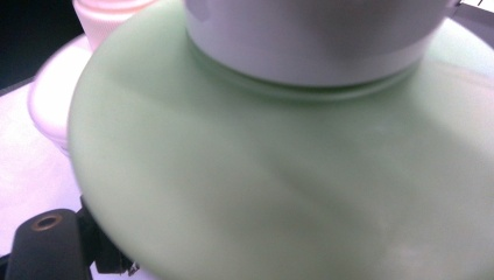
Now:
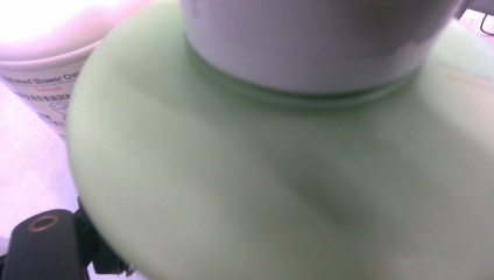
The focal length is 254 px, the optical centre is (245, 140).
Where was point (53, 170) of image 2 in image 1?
[55, 191]
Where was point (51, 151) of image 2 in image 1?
[54, 171]
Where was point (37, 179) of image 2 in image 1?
[41, 199]
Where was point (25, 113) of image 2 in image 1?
[25, 132]
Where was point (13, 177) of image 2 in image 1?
[16, 197]
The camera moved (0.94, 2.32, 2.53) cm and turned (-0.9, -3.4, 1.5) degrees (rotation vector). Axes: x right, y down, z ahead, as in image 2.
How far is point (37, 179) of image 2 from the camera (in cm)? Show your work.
Same point in image 1: (41, 199)
Lens distortion: small
Corrected for the turn = (41, 199) rotated by (0.9, 3.4, -1.5) degrees = (67, 197)
Disparity in x = 67 - 37 = 30 px
Pixels from centre = 67 - 245 = -178 px
Depth = (focal length * move right - pixels from centre * move ahead) / disparity = (254 * 0.94 - (-178) * 2.53) / 30 = (238.76 - (-450.34)) / 30 = 689.1 / 30 = 23.0 cm
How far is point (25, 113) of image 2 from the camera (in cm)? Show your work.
Same point in image 1: (25, 132)
Lens distortion: small
Corrected for the turn = (25, 132) rotated by (0.9, 3.4, -1.5) degrees = (50, 134)
Disparity in x = 50 - 25 = 25 px
Pixels from centre = 50 - 245 = -195 px
Depth = (focal length * move right - pixels from centre * move ahead) / disparity = (254 * 0.94 - (-195) * 2.53) / 25 = (238.76 - (-493.35)) / 25 = 732.11 / 25 = 29.3 cm
